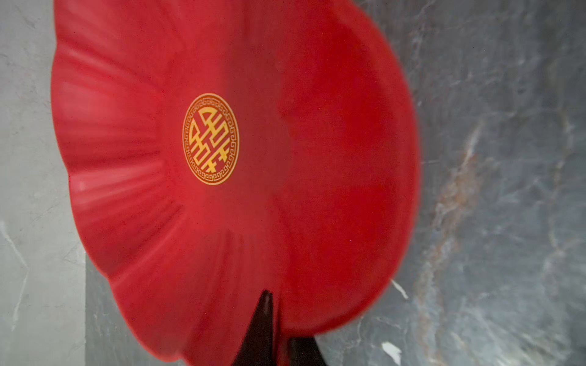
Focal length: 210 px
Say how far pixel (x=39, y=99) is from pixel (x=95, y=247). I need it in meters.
About 0.226 meters.
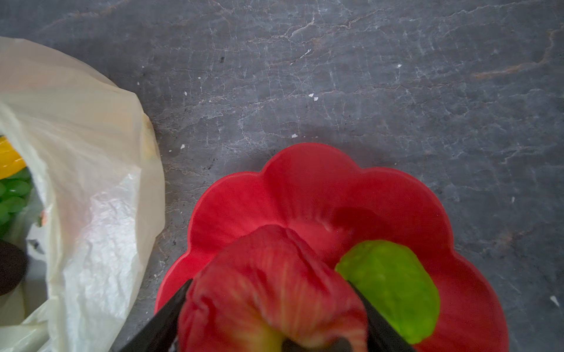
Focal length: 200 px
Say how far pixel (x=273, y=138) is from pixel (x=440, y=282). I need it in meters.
About 0.199 meters.
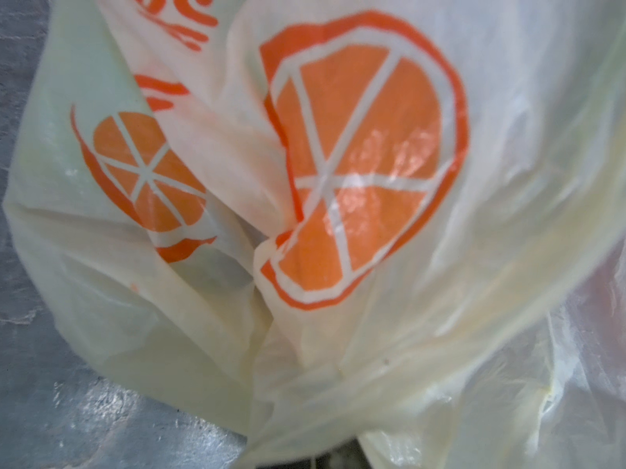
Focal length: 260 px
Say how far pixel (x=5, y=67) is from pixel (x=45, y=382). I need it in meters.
About 0.126 meters.
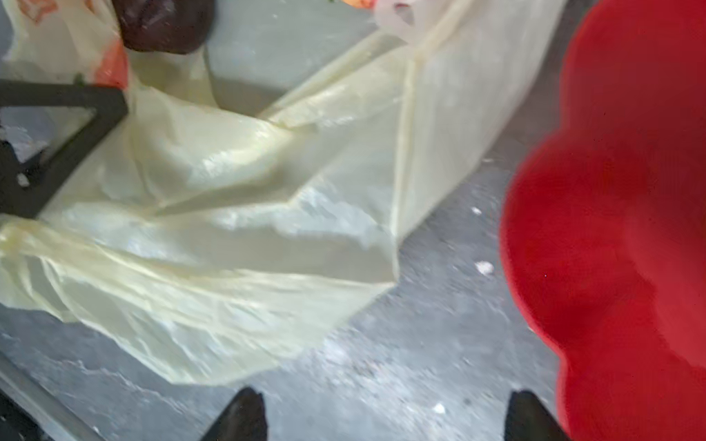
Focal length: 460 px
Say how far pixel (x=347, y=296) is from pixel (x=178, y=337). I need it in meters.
About 0.071 meters.
